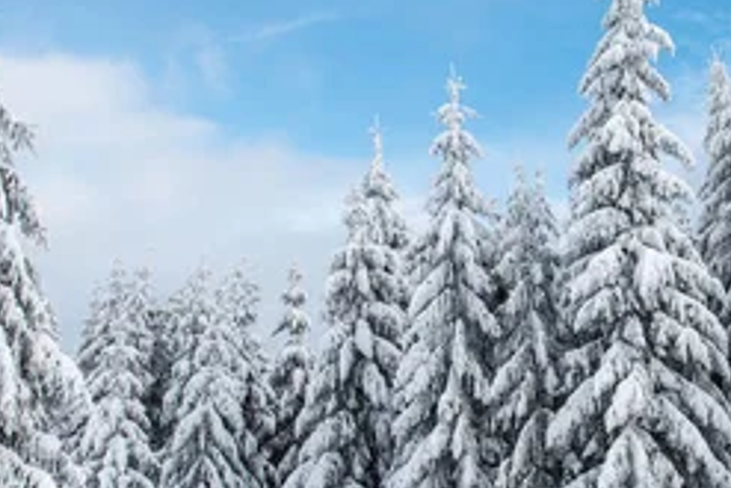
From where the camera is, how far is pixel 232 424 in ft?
115

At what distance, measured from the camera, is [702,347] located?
21.3 metres

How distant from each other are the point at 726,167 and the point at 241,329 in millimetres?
19570

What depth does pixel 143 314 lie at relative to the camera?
3985 cm

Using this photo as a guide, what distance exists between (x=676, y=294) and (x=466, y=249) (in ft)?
19.8

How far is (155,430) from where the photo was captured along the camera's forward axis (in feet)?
138

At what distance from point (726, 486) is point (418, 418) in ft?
25.7

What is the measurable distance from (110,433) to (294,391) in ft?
18.7

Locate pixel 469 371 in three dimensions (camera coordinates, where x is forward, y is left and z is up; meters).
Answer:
(25.14, -2.48, -3.04)

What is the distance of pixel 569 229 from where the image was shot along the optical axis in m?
23.0

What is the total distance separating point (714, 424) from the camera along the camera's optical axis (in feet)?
69.6

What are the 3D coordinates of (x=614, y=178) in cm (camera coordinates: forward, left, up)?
(2263, -542, 144)

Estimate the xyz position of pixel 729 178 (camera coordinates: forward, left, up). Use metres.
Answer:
(26.24, -9.36, 1.73)

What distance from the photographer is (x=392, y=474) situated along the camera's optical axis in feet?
83.9

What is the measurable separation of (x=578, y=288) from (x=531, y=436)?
3.95 m

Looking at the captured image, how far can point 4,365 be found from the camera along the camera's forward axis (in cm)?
1441

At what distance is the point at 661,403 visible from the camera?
2120cm

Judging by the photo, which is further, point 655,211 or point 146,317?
point 146,317

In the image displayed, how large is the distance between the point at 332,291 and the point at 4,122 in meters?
14.7

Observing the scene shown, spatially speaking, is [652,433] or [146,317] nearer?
[652,433]
